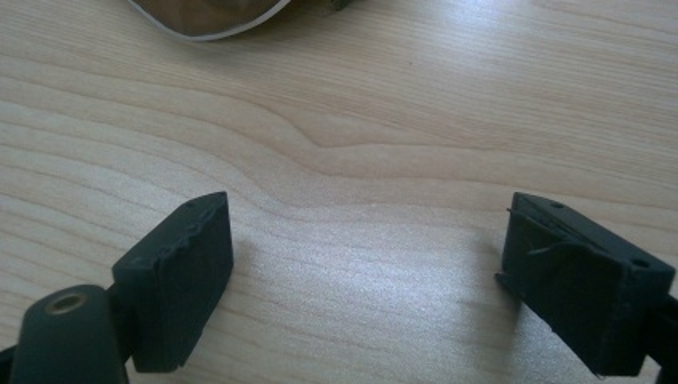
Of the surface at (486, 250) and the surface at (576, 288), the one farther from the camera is the surface at (486, 250).
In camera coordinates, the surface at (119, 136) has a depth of 12.4 centimeters.
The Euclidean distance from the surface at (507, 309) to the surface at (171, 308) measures 8.9 centimeters.
